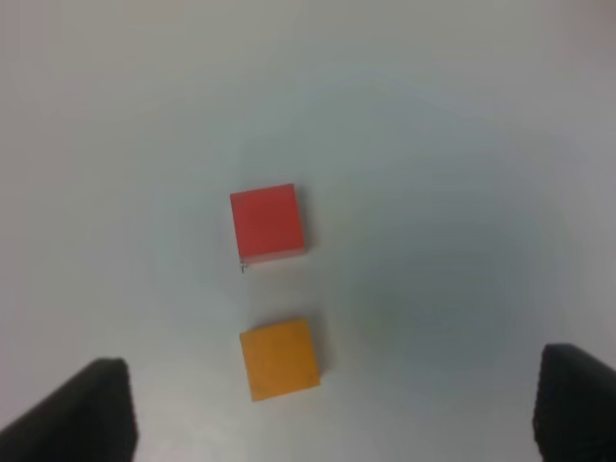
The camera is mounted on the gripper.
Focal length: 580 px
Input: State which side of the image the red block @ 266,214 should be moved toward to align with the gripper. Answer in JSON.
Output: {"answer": "right"}
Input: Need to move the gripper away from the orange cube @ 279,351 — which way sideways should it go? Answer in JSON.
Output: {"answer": "right"}
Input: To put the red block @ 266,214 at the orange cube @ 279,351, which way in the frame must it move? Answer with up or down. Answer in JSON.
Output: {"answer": "down"}
